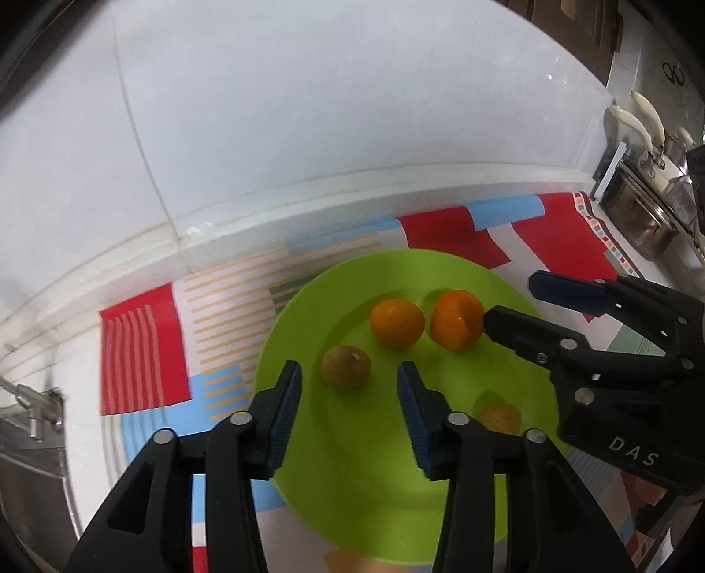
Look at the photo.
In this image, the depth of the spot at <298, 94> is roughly 137 millimetres.
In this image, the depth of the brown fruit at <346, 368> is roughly 145 millimetres.
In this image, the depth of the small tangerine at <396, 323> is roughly 162 millimetres.
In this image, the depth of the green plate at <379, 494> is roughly 120 millimetres.
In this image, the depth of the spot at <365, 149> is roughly 191 millimetres.
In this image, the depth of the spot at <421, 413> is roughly 82 millimetres.
